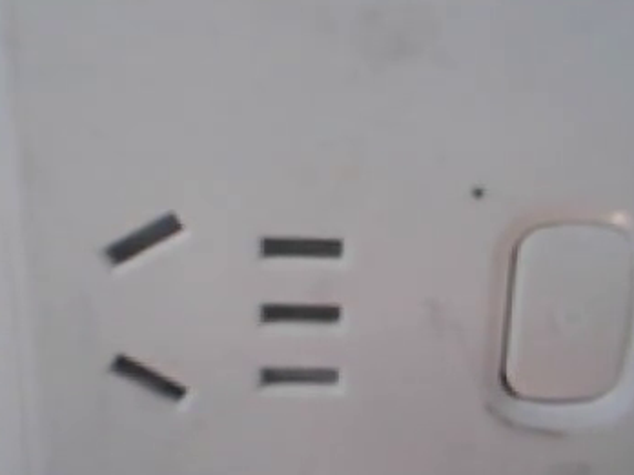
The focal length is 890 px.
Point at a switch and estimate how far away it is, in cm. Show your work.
Pixel: (571, 319)
Edges: (562, 402), (577, 223)
Span in the image = sqrt((577 - 562)^2 + (402 - 223)^2) = 180 px
Physical span ≈ 1.6 cm
Distance from the camera = focal length * physical span / span in the image = 890 * 1.6 / 180 = 7.9 cm
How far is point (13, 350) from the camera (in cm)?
7.7
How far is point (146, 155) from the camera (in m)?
0.07
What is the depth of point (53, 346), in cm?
7.7
